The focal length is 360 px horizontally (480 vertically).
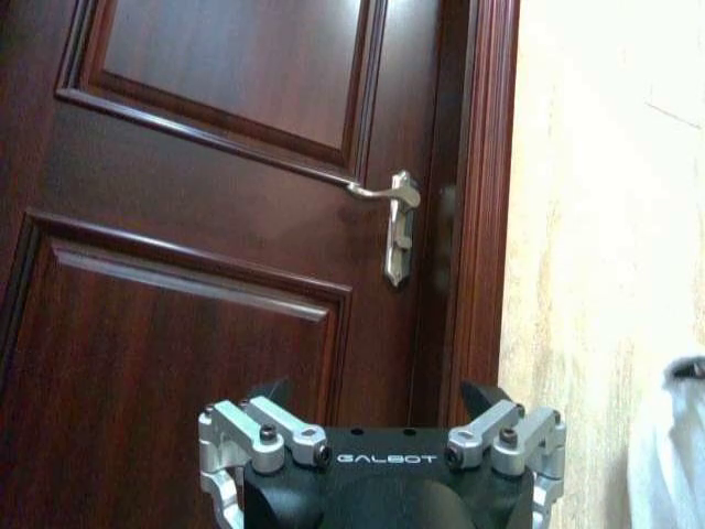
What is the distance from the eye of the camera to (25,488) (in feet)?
1.422

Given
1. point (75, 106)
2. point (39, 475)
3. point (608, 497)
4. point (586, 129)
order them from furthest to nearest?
point (586, 129)
point (608, 497)
point (75, 106)
point (39, 475)

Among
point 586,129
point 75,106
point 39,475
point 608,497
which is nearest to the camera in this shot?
point 39,475

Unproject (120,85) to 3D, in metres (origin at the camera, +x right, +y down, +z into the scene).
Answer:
(-0.337, -0.195, 0.501)

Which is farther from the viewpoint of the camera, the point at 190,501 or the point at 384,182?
the point at 384,182

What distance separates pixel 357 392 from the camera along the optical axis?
547 mm

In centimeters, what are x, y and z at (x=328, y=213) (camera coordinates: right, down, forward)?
(-4.6, -6.5, 56.2)

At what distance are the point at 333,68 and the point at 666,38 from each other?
0.616 m

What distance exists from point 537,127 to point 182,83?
54.6 cm

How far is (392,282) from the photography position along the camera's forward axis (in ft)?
1.883

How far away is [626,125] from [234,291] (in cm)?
67.9

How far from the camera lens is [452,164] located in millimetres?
541

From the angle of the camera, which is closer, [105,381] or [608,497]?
[105,381]

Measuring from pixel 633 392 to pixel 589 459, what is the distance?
114 millimetres

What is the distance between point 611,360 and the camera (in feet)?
1.801

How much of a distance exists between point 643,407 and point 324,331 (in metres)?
0.507

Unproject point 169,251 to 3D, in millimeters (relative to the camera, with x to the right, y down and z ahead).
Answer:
(-266, -18, 498)

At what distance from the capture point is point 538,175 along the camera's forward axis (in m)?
0.553

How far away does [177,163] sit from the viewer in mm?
512

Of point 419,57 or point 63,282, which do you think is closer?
point 63,282

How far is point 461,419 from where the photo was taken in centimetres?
46.7

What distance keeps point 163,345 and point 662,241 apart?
0.797 metres

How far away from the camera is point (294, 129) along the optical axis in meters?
0.561
